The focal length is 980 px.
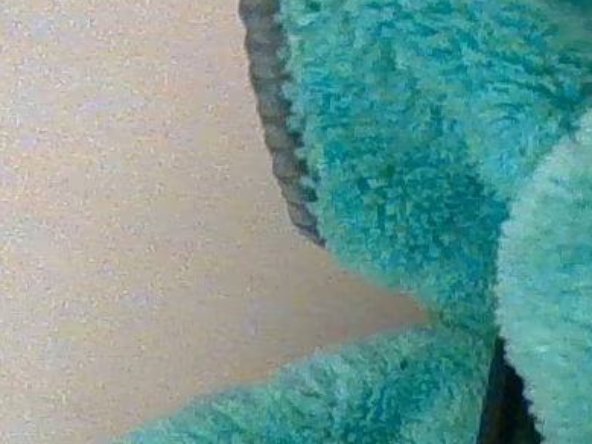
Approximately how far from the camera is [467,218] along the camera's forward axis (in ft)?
0.409

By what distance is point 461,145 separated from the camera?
120 millimetres

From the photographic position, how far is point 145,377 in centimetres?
17.2

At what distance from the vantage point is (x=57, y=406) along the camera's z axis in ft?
0.559

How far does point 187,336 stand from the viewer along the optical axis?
0.577ft

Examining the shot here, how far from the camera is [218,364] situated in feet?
0.563

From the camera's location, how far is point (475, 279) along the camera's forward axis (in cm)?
12.9
